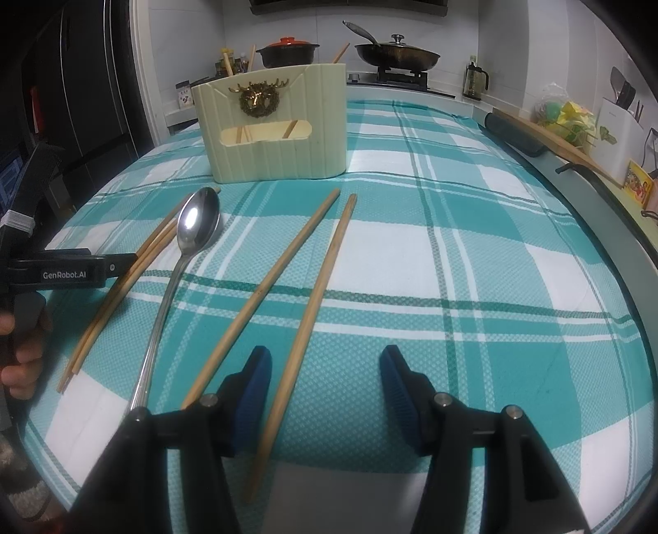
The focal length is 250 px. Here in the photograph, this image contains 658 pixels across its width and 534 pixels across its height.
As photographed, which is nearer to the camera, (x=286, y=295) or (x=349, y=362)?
(x=349, y=362)

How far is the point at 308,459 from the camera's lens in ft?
0.299

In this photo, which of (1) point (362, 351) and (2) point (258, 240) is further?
(2) point (258, 240)

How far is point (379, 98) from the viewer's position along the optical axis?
562 millimetres

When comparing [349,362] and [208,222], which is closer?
[349,362]

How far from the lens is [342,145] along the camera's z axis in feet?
0.769

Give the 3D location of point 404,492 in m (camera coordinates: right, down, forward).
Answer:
(0.035, 0.090, 0.077)

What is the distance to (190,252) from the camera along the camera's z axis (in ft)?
0.577

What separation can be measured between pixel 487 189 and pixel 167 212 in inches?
14.73

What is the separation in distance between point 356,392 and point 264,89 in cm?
24.9

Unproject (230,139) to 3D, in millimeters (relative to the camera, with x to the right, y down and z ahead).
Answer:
(-99, -152, 220)

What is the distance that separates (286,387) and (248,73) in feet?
0.827

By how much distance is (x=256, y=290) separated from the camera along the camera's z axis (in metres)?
0.151

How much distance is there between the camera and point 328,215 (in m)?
0.206

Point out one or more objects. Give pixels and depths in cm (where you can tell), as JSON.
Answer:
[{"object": "wooden board", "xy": [554, 139]}, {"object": "red-lidded pot", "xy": [290, 49]}, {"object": "pan", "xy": [397, 51]}, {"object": "spoon", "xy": [197, 222], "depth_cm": 17.8}]

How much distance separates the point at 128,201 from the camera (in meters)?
0.276

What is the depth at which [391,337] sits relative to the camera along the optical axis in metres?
0.131

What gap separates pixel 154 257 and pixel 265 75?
0.626 feet
